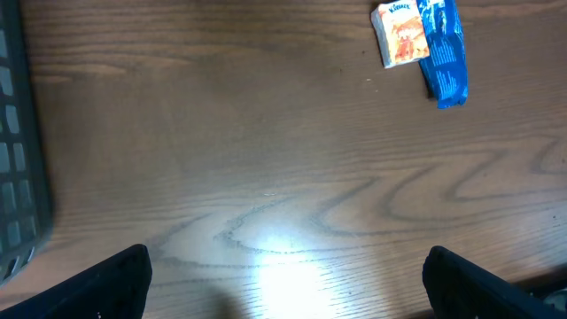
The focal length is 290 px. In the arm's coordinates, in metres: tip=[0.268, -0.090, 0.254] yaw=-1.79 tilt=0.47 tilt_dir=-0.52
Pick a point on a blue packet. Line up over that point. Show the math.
Blue packet: pixel (444, 66)
Going straight down, the gripper lands at: (252, 185)
Offset right in the image ≈ 0.233 m
Offset up in the image ≈ 0.148 m
Image right, in the arm's axes = (cos(yaw), sin(yaw)) = (cos(-1.79), sin(-1.79)) = (-0.217, -0.976)
Image up, in the arm's axes = (-sin(yaw), cos(yaw)) = (0.976, -0.217)
Move = offset right × image right + offset up × image up = 0.233 × (-0.217, -0.976) + 0.148 × (0.976, -0.217) = (0.094, -0.260) m
Target = tip + move = (0.268, -0.090) + (0.094, -0.260) = (0.362, -0.350) m
Length of the move = √(0.094² + (-0.260)²) = 0.276 m
Lined up before moving (within 0.02 m)? 0.276 ≥ 0.02, so no
